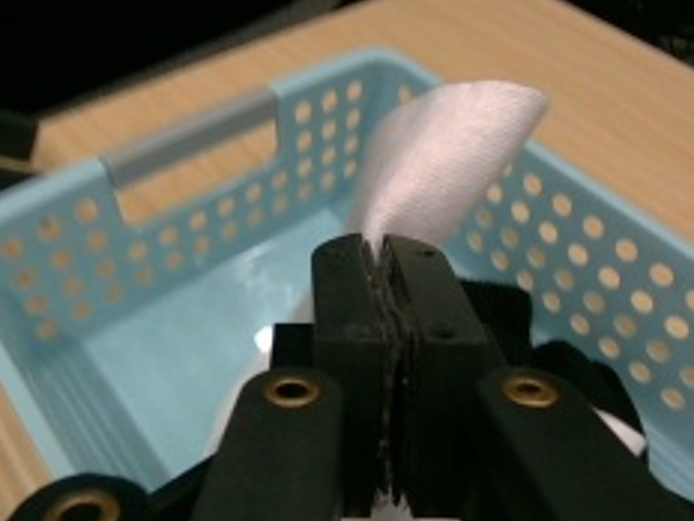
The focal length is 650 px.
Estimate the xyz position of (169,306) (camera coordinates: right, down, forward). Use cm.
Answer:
(-8.2, 2.1, 29.5)

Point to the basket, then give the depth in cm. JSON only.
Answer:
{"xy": [133, 339], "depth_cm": 28.1}

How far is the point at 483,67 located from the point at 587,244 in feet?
0.758

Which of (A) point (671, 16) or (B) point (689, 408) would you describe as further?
(A) point (671, 16)

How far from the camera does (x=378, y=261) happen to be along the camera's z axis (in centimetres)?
11.5

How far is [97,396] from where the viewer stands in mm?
262

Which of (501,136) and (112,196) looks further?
(112,196)

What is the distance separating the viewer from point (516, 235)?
11.39 inches

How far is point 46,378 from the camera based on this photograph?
0.264 m

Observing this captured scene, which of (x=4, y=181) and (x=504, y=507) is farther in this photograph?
(x=4, y=181)

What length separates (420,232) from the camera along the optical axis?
0.420 ft

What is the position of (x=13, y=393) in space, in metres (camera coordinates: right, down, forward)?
(-0.092, 0.037, 0.174)

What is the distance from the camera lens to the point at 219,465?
0.060m

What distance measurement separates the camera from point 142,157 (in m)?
0.245

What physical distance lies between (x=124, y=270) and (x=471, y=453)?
22.0 cm

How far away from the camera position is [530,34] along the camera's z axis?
48.6 centimetres

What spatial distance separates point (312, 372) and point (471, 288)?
223 mm

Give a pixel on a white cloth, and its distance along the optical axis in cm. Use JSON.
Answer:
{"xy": [447, 151], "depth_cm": 12.0}

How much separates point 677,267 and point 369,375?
7.66 inches
